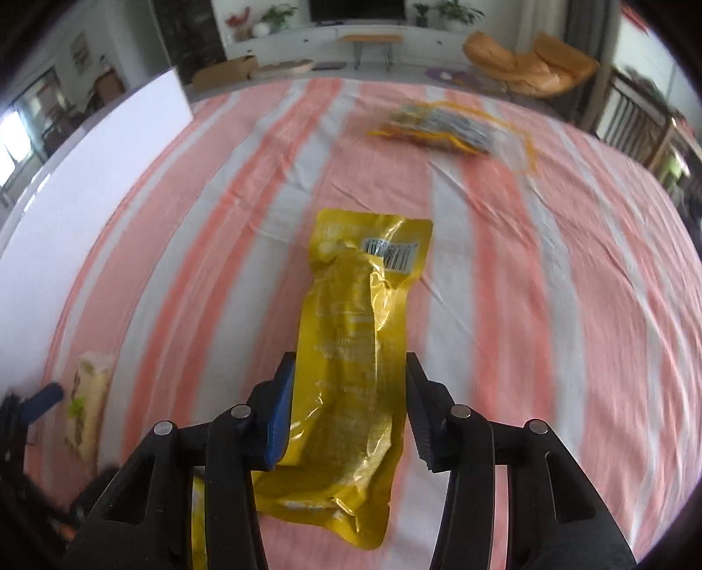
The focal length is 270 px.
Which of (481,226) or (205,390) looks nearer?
(205,390)

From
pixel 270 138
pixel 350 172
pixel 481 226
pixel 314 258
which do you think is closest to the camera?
pixel 314 258

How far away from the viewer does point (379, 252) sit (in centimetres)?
11.8

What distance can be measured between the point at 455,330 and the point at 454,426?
0.196 ft

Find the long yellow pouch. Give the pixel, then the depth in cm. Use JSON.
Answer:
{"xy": [360, 351], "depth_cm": 9.8}

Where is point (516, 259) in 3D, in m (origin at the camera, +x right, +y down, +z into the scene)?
(0.100, -0.018, 0.136)

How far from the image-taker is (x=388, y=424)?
0.295 ft

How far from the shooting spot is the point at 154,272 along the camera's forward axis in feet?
0.492

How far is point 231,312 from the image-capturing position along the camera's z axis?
132mm

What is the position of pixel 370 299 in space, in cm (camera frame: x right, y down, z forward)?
(0.8, 0.4, 10.3)

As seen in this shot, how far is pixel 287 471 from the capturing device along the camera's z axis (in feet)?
0.264

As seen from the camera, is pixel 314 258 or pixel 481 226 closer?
pixel 314 258

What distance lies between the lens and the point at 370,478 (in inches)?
3.18

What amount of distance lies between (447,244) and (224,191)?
165mm

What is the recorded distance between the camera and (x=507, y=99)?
131.6 cm

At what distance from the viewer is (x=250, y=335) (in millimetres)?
126

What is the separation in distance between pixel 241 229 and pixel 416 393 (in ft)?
0.461

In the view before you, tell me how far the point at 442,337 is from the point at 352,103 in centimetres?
26.1
